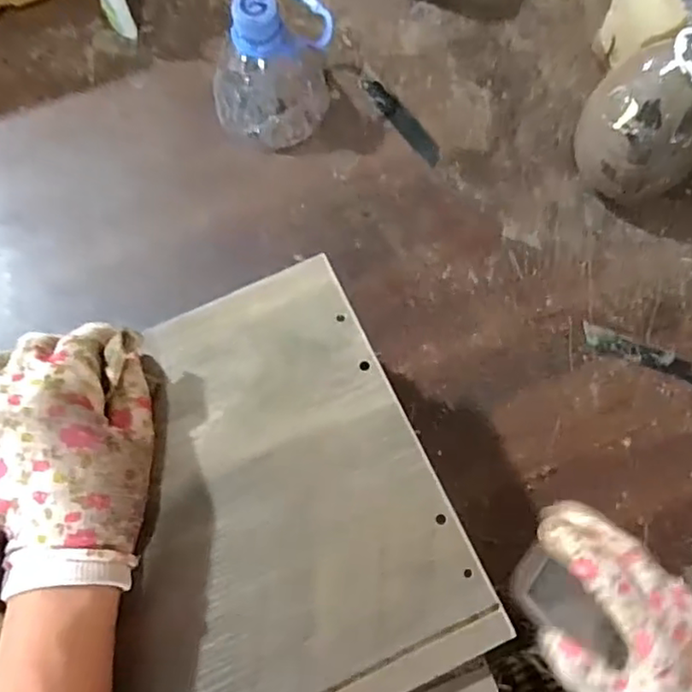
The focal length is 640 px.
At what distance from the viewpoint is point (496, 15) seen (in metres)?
0.583

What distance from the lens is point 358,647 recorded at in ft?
1.025

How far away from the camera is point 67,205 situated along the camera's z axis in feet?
1.804

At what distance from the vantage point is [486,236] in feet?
1.699

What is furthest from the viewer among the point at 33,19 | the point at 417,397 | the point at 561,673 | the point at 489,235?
the point at 33,19

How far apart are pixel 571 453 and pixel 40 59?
0.523 meters

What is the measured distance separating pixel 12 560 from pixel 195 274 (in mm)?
269

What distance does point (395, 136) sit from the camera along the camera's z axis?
1.813ft

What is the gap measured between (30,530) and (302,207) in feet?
1.048

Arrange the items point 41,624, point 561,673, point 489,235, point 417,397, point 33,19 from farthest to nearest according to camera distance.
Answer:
point 33,19
point 489,235
point 417,397
point 561,673
point 41,624

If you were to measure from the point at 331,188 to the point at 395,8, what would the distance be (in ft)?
0.558

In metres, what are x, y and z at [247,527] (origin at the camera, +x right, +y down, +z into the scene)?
(-0.053, 0.099, 0.336)

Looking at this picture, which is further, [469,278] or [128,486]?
[469,278]

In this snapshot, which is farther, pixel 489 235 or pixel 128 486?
pixel 489 235

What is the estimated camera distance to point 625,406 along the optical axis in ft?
1.505

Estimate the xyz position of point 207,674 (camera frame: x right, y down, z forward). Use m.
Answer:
(-0.072, 0.170, 0.309)

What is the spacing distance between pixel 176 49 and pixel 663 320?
441 mm

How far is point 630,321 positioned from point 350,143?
0.858ft

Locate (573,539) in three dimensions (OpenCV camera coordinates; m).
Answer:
(0.124, 0.105, 0.323)

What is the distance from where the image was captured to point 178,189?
1.786 feet

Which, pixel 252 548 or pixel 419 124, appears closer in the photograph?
pixel 252 548

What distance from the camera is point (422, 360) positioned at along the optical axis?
18.92 inches

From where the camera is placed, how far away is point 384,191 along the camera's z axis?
0.535 meters
